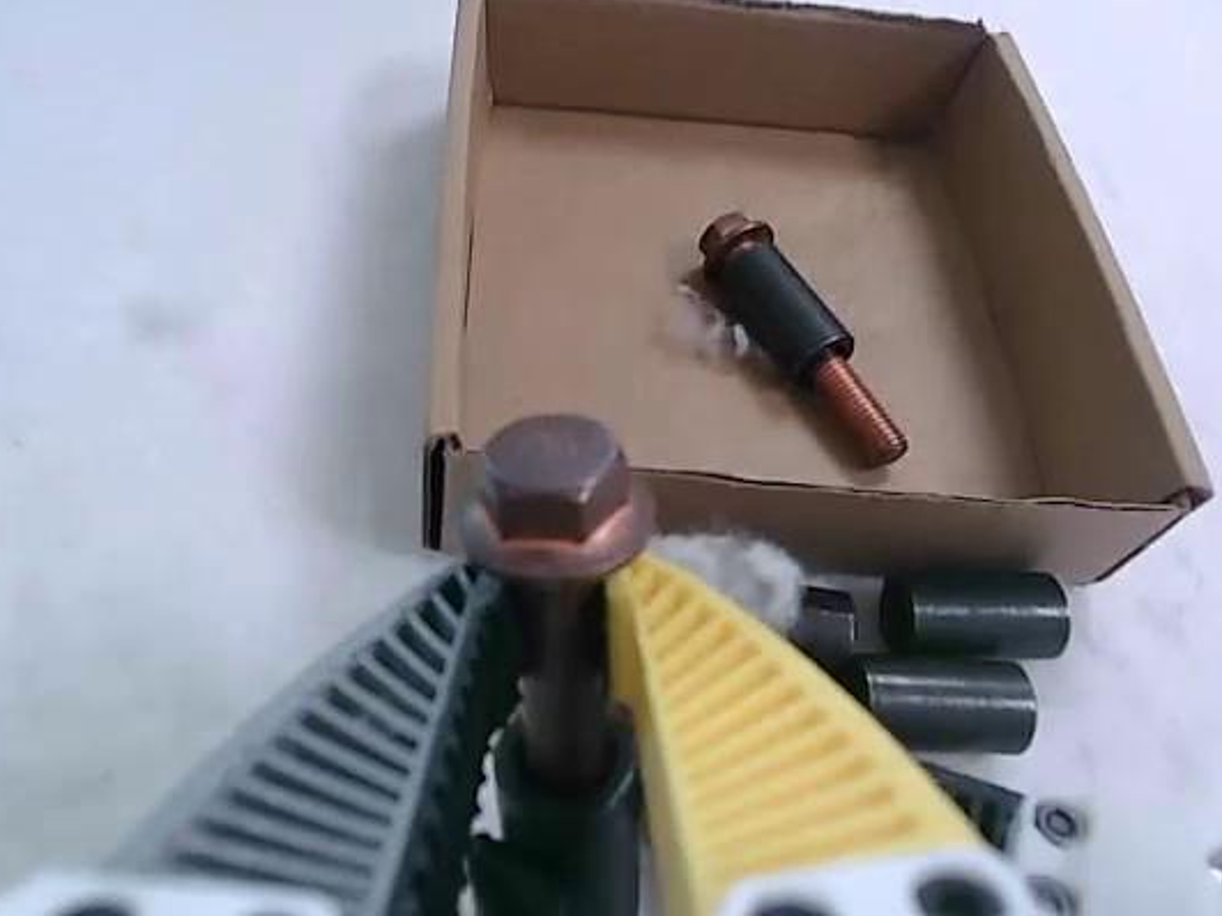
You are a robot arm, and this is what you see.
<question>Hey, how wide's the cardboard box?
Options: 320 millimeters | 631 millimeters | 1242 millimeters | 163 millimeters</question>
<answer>163 millimeters</answer>
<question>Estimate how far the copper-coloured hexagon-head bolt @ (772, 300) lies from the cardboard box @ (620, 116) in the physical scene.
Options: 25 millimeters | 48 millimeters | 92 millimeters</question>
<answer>92 millimeters</answer>
